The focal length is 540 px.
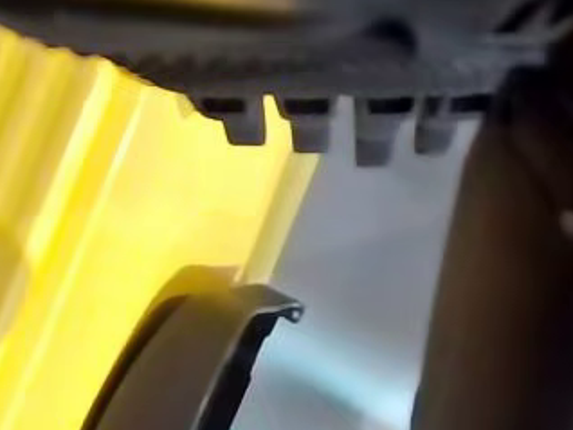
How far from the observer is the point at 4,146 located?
5.17 inches

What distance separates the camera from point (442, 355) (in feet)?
0.205

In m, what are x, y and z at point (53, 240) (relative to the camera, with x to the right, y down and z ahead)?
(-0.056, 0.006, 0.137)

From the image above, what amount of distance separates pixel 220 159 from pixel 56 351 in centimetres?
11.5

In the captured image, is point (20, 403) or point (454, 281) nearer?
point (454, 281)

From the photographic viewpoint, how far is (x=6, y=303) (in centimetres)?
13.6

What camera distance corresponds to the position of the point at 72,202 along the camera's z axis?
138mm

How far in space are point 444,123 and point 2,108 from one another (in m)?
0.100

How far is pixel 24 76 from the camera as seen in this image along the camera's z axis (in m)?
0.128

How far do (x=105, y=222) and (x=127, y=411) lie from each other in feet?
0.378

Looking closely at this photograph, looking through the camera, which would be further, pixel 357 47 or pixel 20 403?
pixel 20 403

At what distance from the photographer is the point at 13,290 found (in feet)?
0.443

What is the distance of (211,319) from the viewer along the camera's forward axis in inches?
10.03

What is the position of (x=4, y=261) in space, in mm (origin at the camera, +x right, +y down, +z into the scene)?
(-66, 11, 134)

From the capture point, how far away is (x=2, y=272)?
13.5 centimetres

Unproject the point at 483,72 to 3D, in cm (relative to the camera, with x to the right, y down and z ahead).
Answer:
(2.2, -1.6, 5.8)

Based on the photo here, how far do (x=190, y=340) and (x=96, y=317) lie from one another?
0.070m

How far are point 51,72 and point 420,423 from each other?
10.9cm

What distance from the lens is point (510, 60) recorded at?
0.055 metres

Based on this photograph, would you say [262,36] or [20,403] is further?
[20,403]

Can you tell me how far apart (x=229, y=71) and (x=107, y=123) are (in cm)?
8.0
